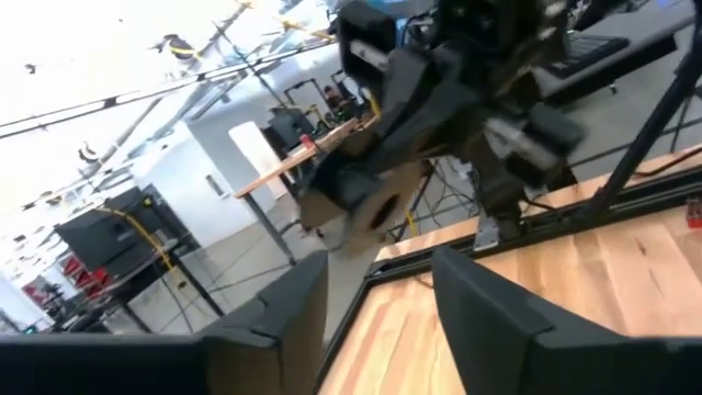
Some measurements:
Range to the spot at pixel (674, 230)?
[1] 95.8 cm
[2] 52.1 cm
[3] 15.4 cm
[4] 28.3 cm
2
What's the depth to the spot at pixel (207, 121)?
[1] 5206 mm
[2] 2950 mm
1
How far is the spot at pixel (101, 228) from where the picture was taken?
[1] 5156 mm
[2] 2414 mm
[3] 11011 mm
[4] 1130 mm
2
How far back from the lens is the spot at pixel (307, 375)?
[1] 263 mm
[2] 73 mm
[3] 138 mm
2
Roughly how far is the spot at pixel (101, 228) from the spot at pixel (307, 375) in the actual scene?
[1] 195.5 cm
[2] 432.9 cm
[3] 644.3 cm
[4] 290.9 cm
4
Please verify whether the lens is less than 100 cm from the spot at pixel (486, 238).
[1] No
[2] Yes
2
